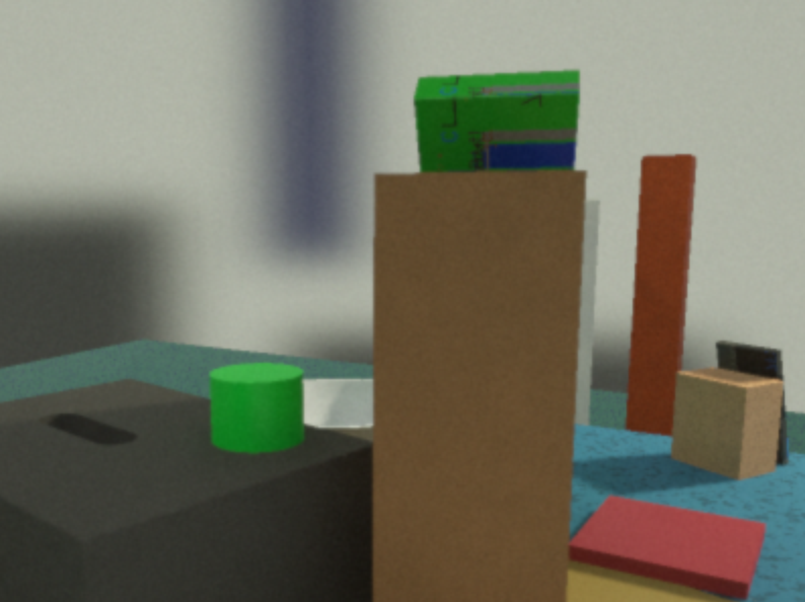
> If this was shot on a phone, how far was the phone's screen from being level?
83°.
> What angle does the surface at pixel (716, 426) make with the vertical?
0°.
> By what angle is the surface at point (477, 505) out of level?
90°.
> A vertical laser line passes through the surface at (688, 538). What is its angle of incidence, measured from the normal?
0°.
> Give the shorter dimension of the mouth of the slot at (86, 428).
1.8 cm.
